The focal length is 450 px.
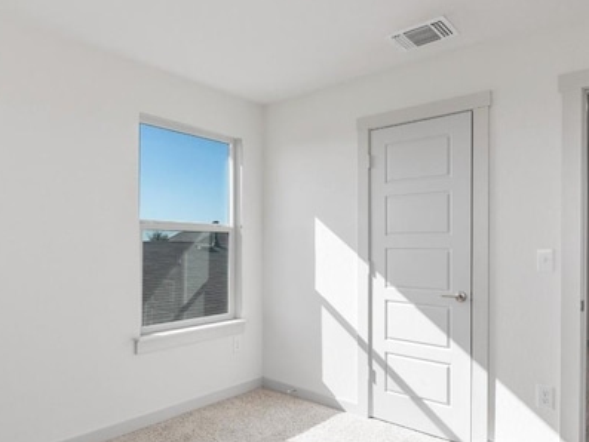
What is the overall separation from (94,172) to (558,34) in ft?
9.56

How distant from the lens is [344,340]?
3490 mm

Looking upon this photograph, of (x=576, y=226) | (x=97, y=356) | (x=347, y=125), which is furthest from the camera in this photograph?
(x=347, y=125)

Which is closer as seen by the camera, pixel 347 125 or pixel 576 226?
pixel 576 226

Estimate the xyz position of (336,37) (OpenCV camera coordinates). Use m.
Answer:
(0.26, -1.11, 2.84)

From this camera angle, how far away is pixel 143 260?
3334mm

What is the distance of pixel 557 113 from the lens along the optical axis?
255 cm

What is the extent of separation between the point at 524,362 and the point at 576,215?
896 mm

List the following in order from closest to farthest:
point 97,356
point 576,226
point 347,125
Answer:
point 576,226
point 97,356
point 347,125

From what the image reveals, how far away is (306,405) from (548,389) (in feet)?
5.93

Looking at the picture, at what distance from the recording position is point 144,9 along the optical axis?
101 inches

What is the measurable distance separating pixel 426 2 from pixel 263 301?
2.68m

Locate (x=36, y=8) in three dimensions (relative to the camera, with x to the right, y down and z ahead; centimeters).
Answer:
(-138, -113, 258)

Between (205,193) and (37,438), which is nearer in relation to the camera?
(37,438)

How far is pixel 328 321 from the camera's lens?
3.61m

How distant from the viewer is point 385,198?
10.8ft

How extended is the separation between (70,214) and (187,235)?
0.95 m

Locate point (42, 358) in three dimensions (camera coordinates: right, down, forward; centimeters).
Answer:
(-148, 81, 270)

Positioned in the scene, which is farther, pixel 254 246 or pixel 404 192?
pixel 254 246

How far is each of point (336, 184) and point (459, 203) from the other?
1.03 meters

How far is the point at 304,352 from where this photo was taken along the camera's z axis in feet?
12.3

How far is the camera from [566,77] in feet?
8.27

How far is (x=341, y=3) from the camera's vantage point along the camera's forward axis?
246cm
